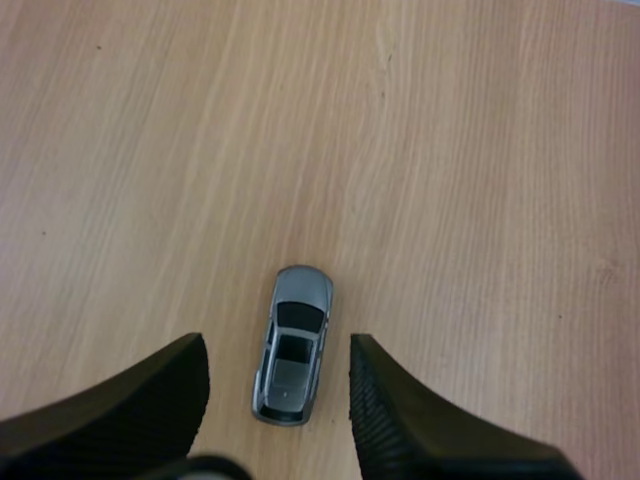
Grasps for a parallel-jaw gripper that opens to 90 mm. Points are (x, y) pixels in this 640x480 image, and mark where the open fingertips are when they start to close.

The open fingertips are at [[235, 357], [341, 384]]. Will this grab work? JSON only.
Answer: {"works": true}

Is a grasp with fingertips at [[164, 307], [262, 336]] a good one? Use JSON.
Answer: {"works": false, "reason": "finger_hits_object"}

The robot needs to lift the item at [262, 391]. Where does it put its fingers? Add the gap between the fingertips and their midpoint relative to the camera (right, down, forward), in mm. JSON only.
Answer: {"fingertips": [[239, 331], [347, 350]], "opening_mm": 49, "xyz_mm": [-13, 43, 173]}

